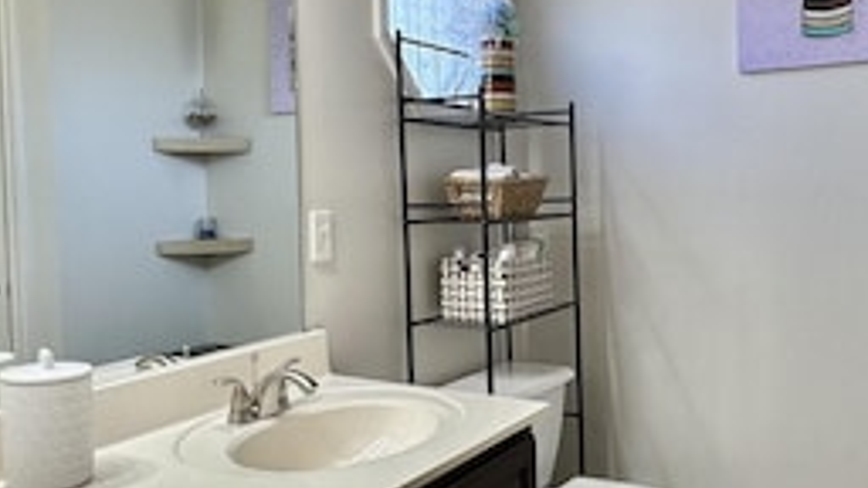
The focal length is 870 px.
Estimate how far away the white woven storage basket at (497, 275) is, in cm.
233.0
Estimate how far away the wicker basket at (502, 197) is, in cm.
232.0
